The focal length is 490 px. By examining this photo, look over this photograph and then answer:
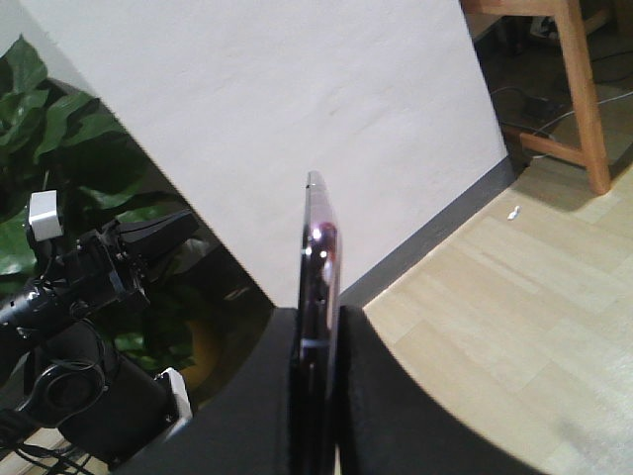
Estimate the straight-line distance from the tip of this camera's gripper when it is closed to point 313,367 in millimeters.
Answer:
29

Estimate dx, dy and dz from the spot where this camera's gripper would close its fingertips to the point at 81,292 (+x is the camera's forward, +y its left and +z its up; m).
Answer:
(0.330, 0.215, -0.035)

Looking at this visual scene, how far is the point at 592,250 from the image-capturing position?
1.359 m

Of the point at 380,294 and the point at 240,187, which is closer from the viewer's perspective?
the point at 240,187

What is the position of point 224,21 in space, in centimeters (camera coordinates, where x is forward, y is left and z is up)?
(108.7, 20.4, 44.3)

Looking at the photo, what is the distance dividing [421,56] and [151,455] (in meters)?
1.398

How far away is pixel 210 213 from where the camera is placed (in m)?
1.254

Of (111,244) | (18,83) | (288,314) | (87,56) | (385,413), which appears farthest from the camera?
(18,83)

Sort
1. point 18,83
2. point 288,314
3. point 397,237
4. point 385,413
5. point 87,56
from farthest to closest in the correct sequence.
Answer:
point 397,237, point 18,83, point 87,56, point 288,314, point 385,413

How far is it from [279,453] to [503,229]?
1.621m

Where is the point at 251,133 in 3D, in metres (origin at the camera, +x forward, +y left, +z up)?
(1.216, 0.161, 0.220)

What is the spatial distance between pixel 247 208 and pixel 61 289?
0.855 m

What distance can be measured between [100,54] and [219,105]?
267mm

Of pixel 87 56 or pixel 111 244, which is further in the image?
pixel 87 56

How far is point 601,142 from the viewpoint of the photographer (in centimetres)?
138.3

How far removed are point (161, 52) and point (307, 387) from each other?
3.597 ft

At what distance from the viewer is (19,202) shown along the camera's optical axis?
48.97 inches

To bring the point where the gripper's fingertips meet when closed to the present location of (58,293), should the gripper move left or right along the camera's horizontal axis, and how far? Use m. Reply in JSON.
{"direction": "left", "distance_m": 0.232}

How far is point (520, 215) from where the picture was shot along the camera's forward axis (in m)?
1.573

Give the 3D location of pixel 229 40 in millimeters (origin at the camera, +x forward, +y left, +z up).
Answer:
(1108, 195, 410)

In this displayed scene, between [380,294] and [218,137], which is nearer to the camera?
[218,137]

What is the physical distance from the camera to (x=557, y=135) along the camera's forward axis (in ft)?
5.667

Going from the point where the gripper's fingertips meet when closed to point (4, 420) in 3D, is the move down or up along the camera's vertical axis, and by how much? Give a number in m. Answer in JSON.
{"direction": "down", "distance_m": 0.147}

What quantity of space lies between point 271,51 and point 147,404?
879mm

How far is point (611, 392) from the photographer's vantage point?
42.76 inches

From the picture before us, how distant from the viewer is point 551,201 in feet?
5.096

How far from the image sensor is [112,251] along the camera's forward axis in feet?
1.523
